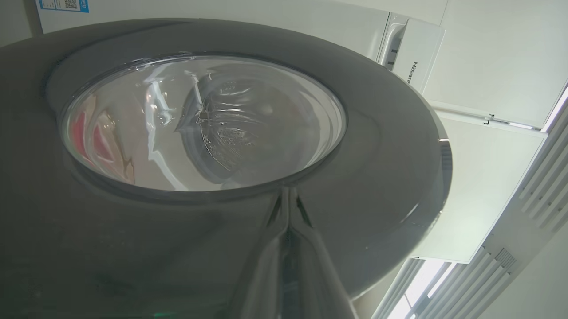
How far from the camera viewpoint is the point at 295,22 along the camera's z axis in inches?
12.94

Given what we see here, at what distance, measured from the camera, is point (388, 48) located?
0.336 meters

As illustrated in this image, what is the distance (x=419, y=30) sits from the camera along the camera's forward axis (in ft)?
1.056

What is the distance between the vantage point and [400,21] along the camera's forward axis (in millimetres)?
321

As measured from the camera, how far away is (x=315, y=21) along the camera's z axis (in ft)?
1.093

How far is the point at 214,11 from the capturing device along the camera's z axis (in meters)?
0.313
